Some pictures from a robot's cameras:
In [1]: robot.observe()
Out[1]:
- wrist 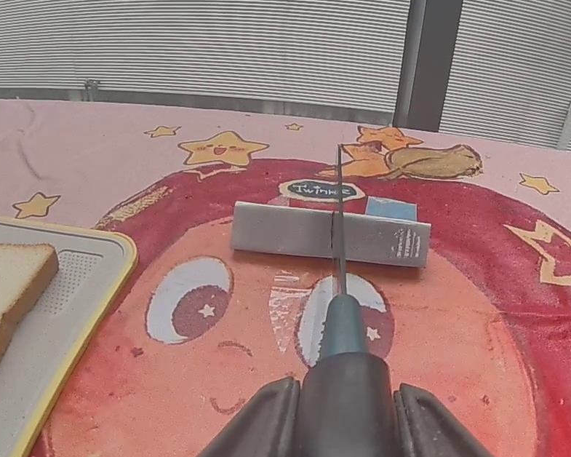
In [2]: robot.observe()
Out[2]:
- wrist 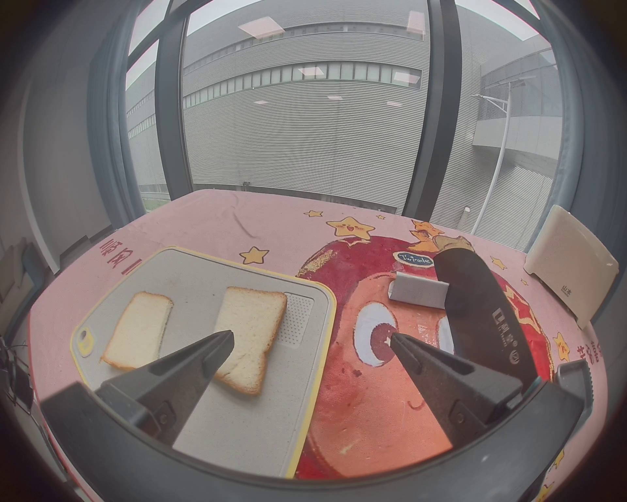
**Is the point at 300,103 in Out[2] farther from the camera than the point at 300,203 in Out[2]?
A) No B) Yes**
B)

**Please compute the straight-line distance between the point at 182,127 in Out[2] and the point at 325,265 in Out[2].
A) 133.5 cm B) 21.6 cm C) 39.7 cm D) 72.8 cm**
A)

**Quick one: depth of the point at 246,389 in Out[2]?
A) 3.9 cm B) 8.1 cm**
B)

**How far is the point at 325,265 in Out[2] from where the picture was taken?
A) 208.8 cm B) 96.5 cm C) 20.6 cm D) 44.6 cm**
C)

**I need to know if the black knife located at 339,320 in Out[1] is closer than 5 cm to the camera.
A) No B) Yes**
A)

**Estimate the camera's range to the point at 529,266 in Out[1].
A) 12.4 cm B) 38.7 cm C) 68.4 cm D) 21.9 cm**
D)

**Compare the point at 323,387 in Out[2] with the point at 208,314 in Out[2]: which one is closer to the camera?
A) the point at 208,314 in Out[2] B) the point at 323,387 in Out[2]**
B)

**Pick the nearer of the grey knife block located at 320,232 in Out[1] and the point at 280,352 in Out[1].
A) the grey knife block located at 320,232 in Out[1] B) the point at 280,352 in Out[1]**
B)

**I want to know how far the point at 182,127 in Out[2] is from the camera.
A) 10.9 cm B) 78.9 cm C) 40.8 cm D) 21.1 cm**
B)

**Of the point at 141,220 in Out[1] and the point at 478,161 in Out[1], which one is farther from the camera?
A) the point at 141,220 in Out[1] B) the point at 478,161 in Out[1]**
B)

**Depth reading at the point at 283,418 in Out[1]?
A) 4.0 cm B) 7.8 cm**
B)

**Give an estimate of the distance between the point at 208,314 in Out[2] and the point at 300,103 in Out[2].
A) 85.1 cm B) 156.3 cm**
A)

